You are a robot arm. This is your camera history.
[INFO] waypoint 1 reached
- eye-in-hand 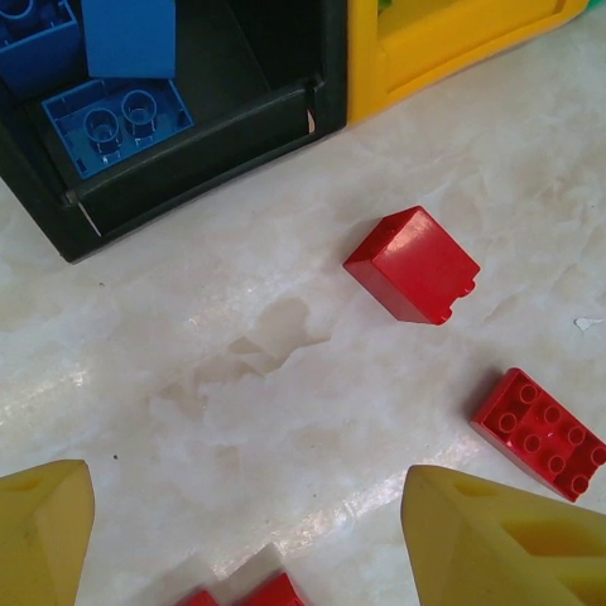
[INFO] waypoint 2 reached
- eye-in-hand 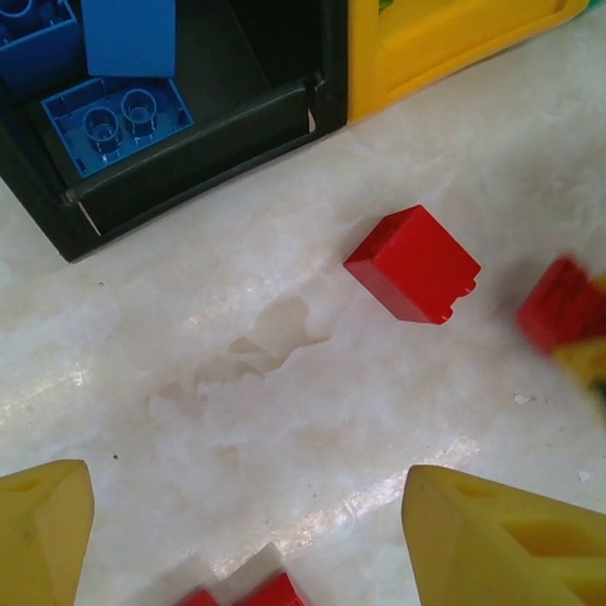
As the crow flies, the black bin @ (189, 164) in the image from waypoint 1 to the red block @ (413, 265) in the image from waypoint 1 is 97 millimeters.
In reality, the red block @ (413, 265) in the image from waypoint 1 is 46 millimeters wide.
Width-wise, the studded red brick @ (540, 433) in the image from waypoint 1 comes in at 32 millimeters.
